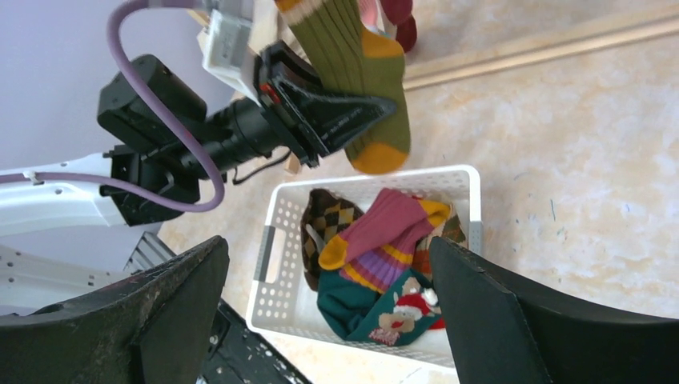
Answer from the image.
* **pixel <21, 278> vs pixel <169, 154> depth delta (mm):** 94
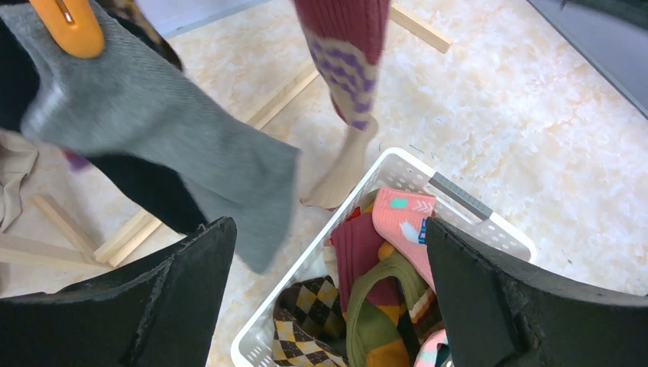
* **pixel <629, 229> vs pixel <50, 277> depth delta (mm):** 64
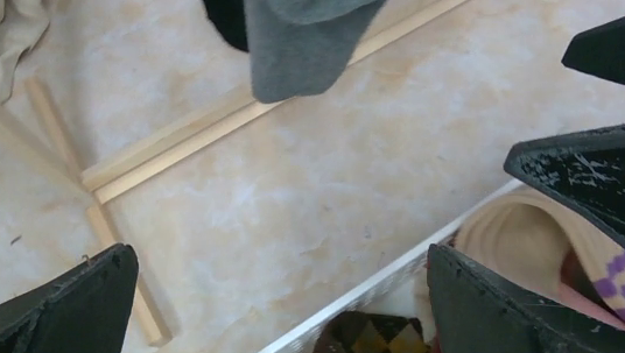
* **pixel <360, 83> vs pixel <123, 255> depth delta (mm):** 328
